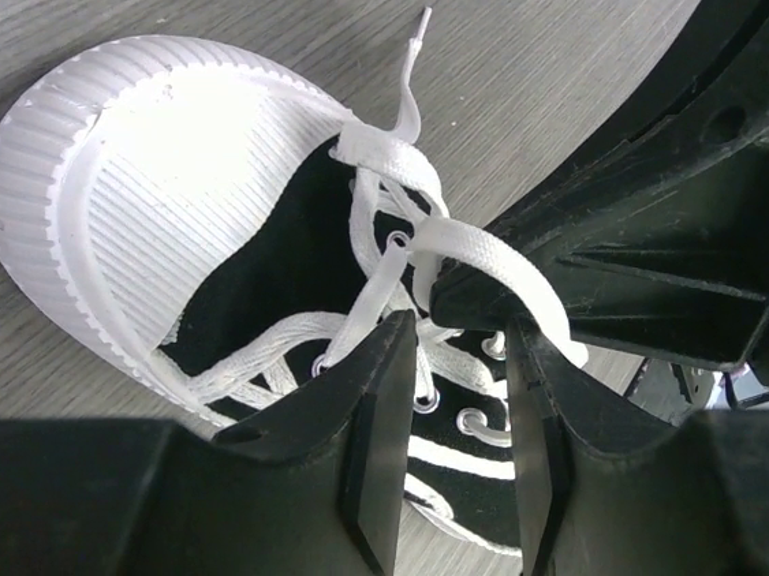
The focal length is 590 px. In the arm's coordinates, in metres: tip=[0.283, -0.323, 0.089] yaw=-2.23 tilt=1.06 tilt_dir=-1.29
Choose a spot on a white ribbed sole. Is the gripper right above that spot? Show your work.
White ribbed sole: at (60, 208)
Going straight down, the gripper lands at: (298, 290)
Offset right in the image ≈ -0.075 m
Offset up in the image ≈ 0.029 m
Image right, in the arm's axes = (cos(yaw), sin(yaw)) = (cos(-2.23), sin(-2.23)) = (-0.612, -0.790)
Image up, in the arm's axes = (-sin(yaw), cos(yaw)) = (0.790, -0.612)
Move = offset right * image right + offset up * image up = -0.075 * (-0.612, -0.790) + 0.029 * (0.790, -0.612) = (0.069, 0.042) m
Goal = tip + move = (0.283, -0.323) + (0.069, 0.042) = (0.352, -0.281) m
Distance to move = sqrt(0.069^2 + 0.042^2) = 0.081 m
Lined up (within 0.02 m)? 0.081 >= 0.02, so no
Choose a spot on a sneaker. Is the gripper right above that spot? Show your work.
Sneaker: at (220, 224)
Going straight down, the gripper lands at: (298, 290)
Offset right in the image ≈ -0.044 m
Offset up in the image ≈ 0.026 m
Image right, in the arm's axes = (cos(yaw), sin(yaw)) = (cos(-2.23), sin(-2.23)) = (-0.612, -0.790)
Image up, in the arm's axes = (-sin(yaw), cos(yaw)) = (0.790, -0.612)
Move = offset right * image right + offset up * image up = -0.044 * (-0.612, -0.790) + 0.026 * (0.790, -0.612) = (0.047, 0.019) m
Goal = tip + move = (0.283, -0.323) + (0.047, 0.019) = (0.330, -0.304) m
Distance to move = sqrt(0.047^2 + 0.019^2) = 0.051 m
Lined up (within 0.02 m)? 0.051 >= 0.02, so no
